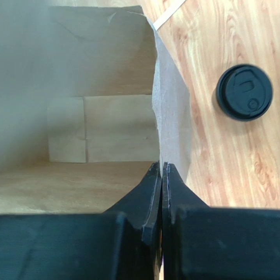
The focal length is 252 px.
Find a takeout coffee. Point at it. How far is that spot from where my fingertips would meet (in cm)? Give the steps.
Where the fingertips would meet: at (160, 168), depth ≈ 14.9 cm
Takeout coffee: at (244, 92), depth ≈ 37.7 cm
Ahead = object depth - fingertip depth = 37.7 - 14.9 = 22.8 cm
Right of the fingertips ≈ 12.5 cm
Down from the fingertips ≈ -8.7 cm
Straight-line distance = √(ahead² + right² + down²) = √(22.8² + 12.5² + (-8.7)²) = 27.4 cm
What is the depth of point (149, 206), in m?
0.083
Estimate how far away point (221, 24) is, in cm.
47.7
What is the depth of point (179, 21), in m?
0.472
